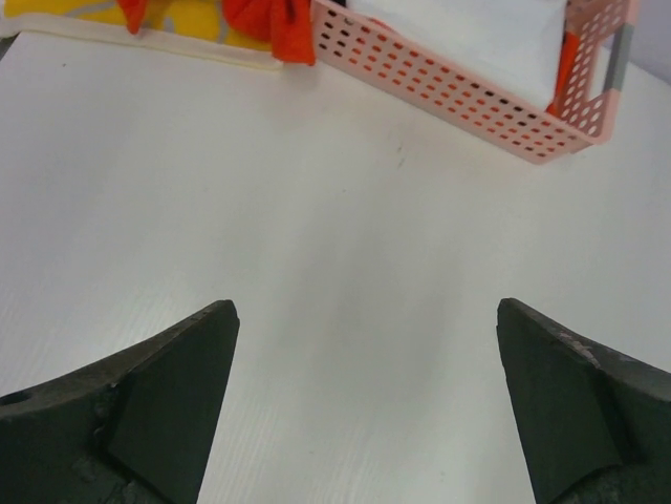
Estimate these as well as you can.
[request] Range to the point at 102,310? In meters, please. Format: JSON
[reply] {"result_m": 0.358}
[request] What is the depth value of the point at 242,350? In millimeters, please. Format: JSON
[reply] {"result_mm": 371}
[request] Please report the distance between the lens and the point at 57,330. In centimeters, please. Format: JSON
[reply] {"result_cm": 35.0}
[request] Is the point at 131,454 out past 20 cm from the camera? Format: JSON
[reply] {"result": false}
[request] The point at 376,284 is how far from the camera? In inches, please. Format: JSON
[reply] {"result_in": 15.9}
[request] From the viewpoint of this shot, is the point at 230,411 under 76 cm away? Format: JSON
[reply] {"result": true}
